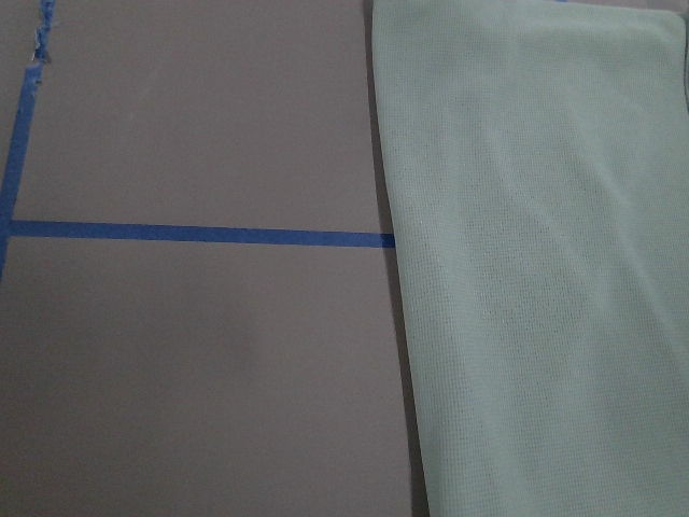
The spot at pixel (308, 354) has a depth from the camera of 0.302 meters.
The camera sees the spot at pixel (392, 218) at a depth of 0.334 meters.
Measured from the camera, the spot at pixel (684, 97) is 0.408 meters away.
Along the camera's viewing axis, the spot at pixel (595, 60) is 0.407 meters out.
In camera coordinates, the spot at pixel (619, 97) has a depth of 0.399 meters.
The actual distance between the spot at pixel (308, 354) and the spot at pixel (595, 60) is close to 0.332 meters.
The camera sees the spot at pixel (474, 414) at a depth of 0.306 meters.
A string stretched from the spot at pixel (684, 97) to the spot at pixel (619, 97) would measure 0.060 meters.
